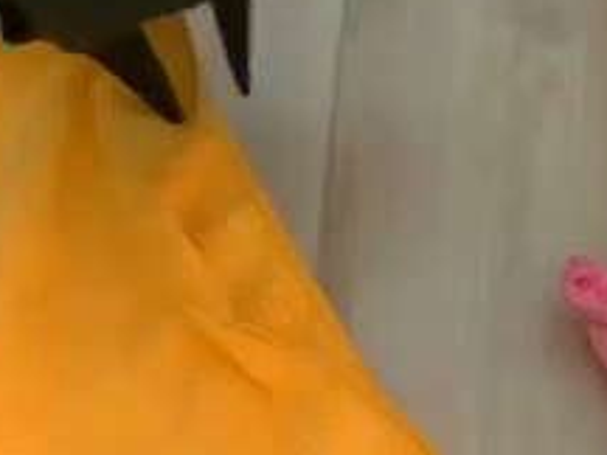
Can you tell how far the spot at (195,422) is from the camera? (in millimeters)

Maybe 285 mm.

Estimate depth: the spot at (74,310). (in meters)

Close to 0.303 m.

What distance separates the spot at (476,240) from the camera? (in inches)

Depth: 12.7 in.

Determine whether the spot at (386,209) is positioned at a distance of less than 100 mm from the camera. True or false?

false

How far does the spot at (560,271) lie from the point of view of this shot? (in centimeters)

Around 31.5 cm.

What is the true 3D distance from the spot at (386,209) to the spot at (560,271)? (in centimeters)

Best guess: 6.4 cm.

